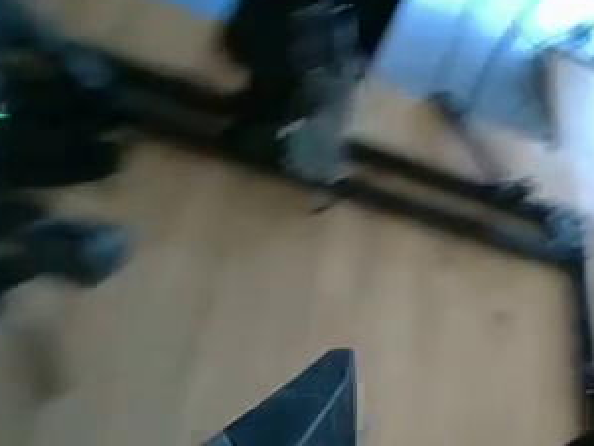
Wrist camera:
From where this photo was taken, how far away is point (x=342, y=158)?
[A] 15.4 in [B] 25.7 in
[B] 25.7 in
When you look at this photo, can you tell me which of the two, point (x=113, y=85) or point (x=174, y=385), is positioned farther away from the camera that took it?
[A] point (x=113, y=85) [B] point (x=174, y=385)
[A] point (x=113, y=85)
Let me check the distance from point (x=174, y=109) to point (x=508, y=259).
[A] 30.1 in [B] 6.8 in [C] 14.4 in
[C] 14.4 in
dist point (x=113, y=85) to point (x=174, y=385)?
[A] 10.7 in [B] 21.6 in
[A] 10.7 in
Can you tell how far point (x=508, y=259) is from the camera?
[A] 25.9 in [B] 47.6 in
[A] 25.9 in
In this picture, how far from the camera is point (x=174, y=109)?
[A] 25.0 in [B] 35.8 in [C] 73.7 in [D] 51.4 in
[A] 25.0 in
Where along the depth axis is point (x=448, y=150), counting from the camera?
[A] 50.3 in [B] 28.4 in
[B] 28.4 in
